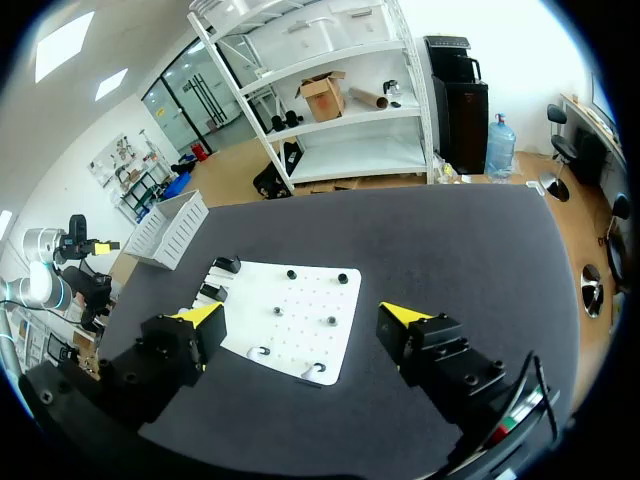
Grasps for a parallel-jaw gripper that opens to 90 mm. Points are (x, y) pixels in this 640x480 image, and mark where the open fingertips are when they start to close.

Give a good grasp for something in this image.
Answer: [[256, 370], [268, 339]]

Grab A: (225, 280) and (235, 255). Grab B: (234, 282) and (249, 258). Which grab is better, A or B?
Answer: A

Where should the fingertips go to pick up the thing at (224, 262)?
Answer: [[225, 276], [233, 257]]

